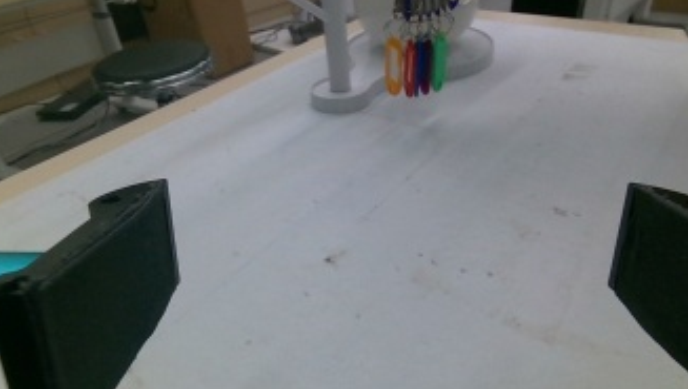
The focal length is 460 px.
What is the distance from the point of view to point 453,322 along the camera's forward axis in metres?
0.223

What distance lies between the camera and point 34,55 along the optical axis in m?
1.683

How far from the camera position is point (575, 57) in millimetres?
490

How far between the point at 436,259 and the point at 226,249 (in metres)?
0.126

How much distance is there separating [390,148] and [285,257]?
138 millimetres

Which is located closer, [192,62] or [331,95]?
[331,95]

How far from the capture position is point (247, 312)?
9.38 inches

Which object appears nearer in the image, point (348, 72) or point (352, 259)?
point (352, 259)

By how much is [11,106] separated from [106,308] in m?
2.604

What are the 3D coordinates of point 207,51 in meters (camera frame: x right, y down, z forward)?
(-0.374, -0.391, 1.232)

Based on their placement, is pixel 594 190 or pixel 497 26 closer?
pixel 594 190

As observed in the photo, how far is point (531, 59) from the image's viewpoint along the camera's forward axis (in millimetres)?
496

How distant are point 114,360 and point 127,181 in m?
0.316

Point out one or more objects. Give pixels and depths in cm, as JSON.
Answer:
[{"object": "white stand", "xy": [331, 17], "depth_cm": 38.8}]

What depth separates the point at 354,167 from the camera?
1.128 feet

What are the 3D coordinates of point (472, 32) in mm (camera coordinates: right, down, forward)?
(155, -195, 540)

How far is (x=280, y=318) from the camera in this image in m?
0.234

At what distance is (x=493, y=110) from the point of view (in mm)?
404
